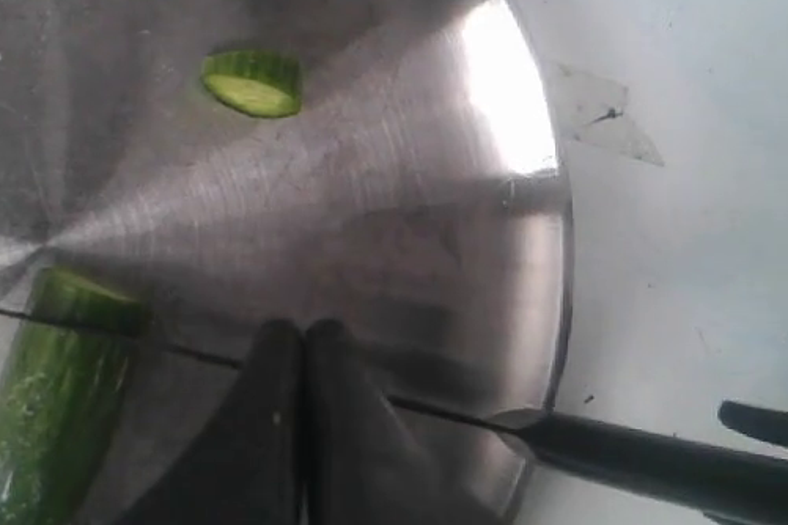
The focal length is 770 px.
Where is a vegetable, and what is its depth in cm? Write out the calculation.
Pixel: (258, 84)
Edges: (203, 84), (301, 84)
Size in pixels = 301 - 203 = 98 px
Physical size ~ 2.3 cm
Depth = focal length * physical size / size in pixels = 770 * 2.3 / 98 = 18.1 cm
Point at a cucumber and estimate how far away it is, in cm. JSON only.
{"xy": [49, 425], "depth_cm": 14.7}
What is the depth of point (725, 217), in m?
0.228
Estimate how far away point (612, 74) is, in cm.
22.0
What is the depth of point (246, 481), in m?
0.075
